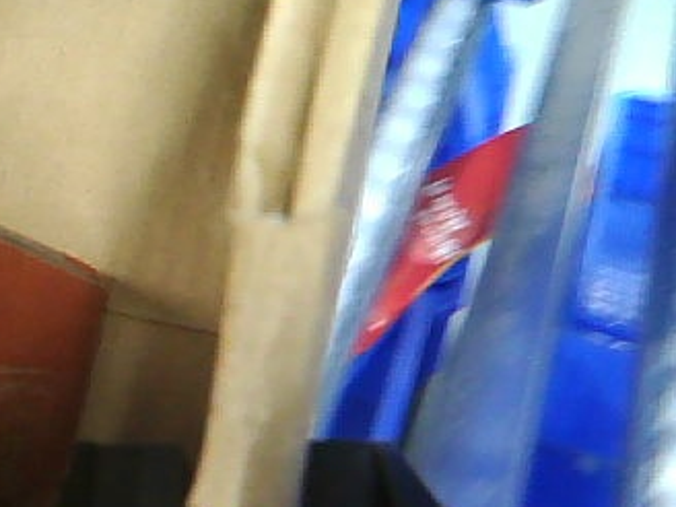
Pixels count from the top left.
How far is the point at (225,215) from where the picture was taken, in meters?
~0.269 meters
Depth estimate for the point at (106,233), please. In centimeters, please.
~26.7 centimeters
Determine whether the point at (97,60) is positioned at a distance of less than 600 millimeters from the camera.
Yes
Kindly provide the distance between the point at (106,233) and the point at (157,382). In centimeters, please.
~4.2 centimeters
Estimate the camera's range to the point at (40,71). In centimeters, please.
~27.4 centimeters
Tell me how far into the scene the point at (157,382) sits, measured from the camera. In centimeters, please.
~26.1 centimeters
